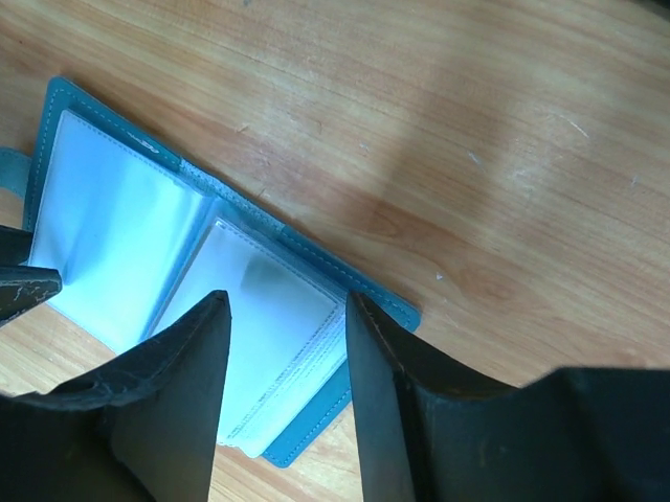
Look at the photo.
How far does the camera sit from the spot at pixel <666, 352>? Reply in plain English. Maybe 14.7 cm.
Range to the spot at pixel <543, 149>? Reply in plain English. The spot at pixel <543, 149> sits about 13.3 cm away.
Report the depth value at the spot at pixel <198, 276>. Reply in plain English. Looks like 16.8 cm.
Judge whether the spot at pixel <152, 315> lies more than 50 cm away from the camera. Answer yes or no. no
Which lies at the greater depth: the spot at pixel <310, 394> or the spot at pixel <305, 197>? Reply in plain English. The spot at pixel <310, 394>.
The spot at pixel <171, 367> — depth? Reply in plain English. It's 8.2 cm away.
